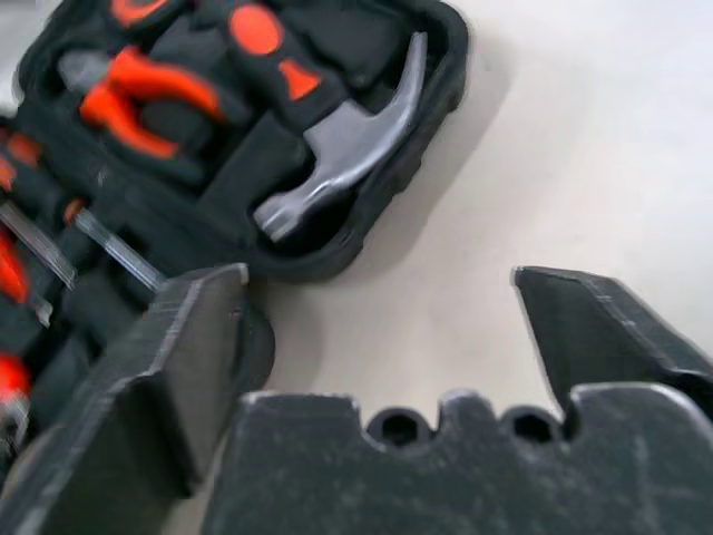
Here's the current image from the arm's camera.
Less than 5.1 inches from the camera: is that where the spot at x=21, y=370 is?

nope

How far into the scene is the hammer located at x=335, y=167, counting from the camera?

6.8 inches

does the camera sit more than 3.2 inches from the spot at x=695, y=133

yep

